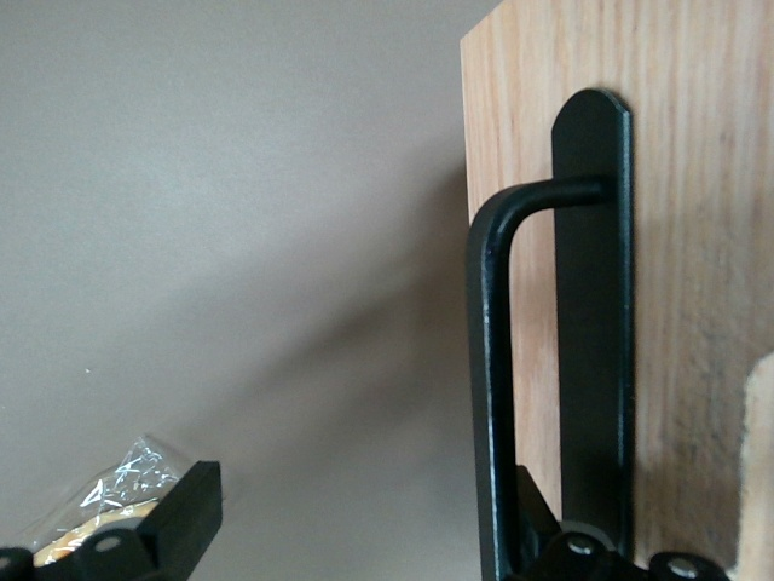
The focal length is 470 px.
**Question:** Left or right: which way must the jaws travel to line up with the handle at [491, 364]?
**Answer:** right

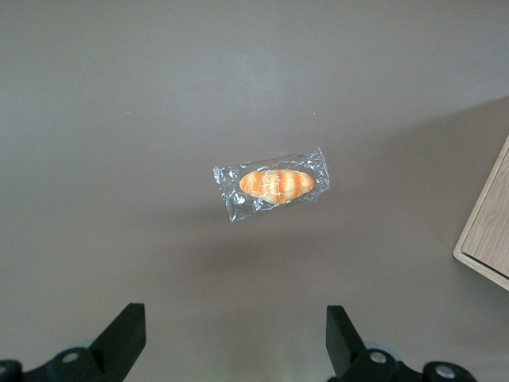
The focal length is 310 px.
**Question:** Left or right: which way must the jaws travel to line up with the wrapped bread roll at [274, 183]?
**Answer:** right

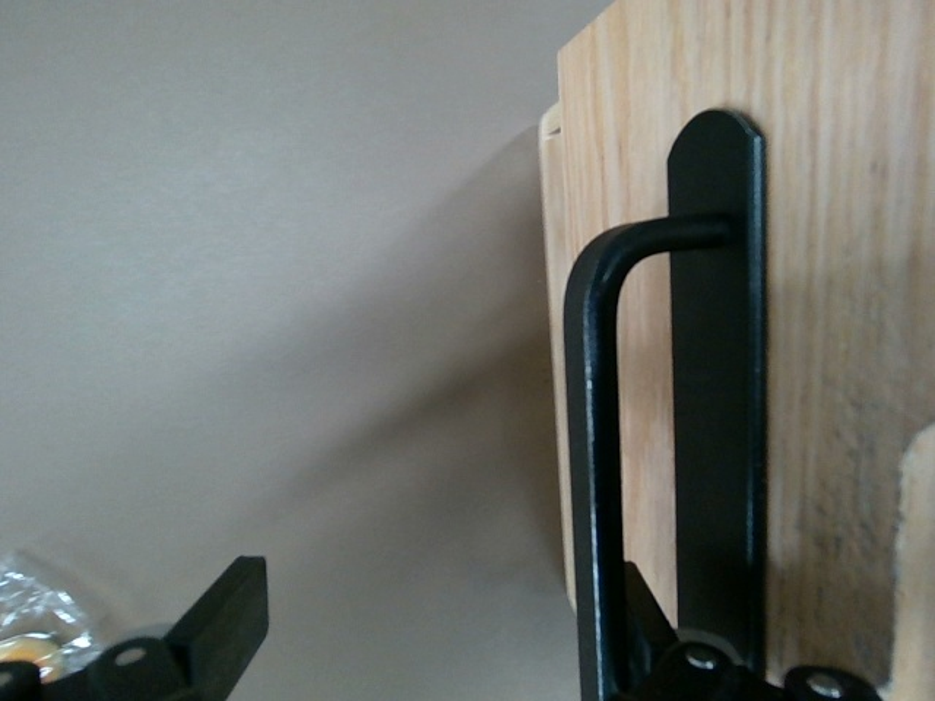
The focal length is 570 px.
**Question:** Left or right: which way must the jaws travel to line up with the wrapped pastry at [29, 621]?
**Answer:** left

